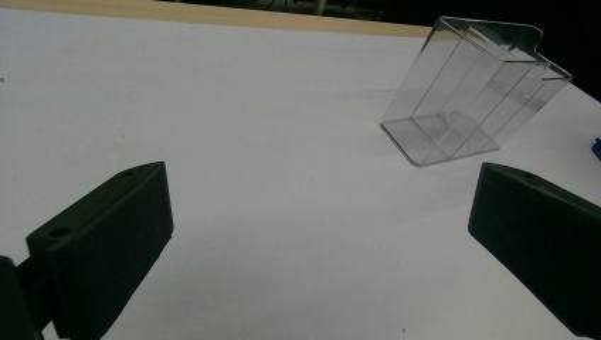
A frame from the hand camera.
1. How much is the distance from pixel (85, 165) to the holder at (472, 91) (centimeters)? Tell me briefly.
I'd say 25.6 cm.
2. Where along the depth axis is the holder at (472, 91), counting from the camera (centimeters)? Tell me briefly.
20.9 cm or so.
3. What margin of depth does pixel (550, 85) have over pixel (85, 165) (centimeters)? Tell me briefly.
The gap is 5.8 cm.
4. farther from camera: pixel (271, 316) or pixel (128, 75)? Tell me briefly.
Pixel (128, 75), by depth.
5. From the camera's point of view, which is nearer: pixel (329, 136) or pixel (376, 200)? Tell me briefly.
Pixel (376, 200) sits closer.
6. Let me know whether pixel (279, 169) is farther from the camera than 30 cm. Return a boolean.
False
